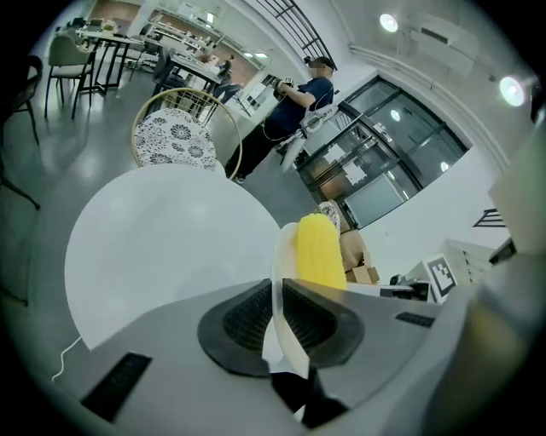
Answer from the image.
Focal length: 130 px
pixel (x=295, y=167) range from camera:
403.9 centimetres
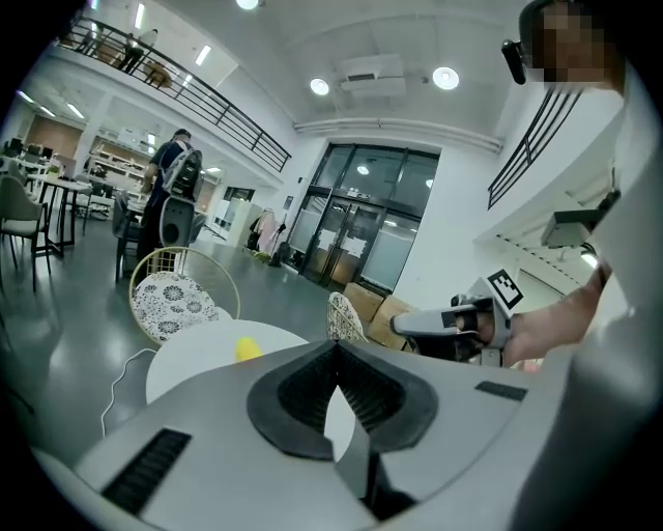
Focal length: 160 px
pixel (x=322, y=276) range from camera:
427.2 centimetres
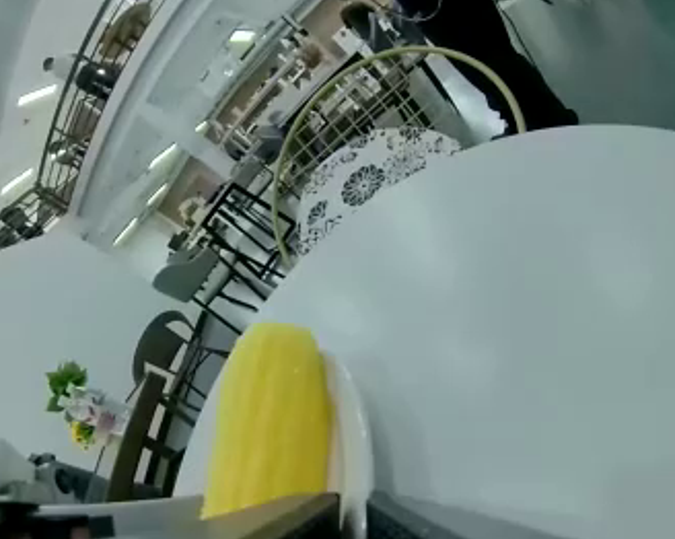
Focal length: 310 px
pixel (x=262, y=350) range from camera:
13.7 centimetres
